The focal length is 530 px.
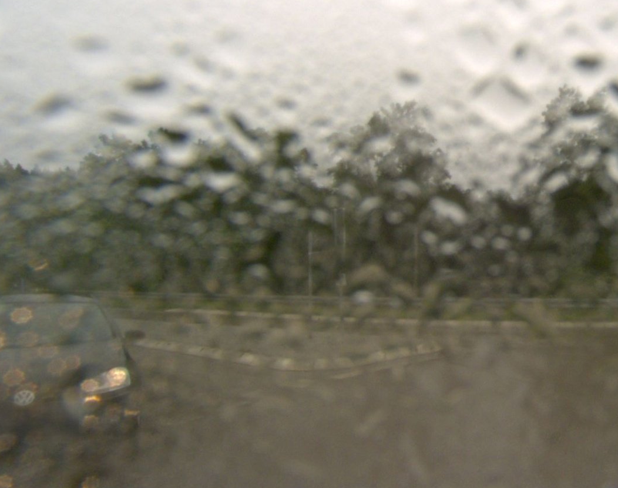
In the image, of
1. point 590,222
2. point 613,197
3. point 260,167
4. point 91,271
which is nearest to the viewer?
point 613,197

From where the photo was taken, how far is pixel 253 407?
7651mm

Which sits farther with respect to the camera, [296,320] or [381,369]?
[296,320]

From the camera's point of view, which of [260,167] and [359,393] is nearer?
[359,393]

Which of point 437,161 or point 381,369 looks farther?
point 437,161

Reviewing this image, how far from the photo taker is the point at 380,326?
1936 cm

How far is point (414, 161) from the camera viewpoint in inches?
1193

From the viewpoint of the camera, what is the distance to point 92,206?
50.0m

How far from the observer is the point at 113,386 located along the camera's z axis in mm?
5639

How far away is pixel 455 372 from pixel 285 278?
30.8 meters

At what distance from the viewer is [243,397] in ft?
27.0

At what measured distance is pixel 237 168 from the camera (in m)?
39.3

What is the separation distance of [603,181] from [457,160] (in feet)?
40.5

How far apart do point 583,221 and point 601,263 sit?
2387 millimetres

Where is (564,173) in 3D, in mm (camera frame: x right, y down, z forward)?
(13674, -3941, 26590)

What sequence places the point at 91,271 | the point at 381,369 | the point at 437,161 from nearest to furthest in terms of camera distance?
the point at 381,369, the point at 437,161, the point at 91,271

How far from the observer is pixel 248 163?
3783 cm

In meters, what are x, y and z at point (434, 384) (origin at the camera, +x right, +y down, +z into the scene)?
(2.01, 2.25, 8.28)

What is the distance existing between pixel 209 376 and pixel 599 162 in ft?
81.1

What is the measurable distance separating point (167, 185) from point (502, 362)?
38363 millimetres

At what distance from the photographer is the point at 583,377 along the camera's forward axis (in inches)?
318

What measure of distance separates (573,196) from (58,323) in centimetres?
2682

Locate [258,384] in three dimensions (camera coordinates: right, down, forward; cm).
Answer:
(-74, 236, 945)
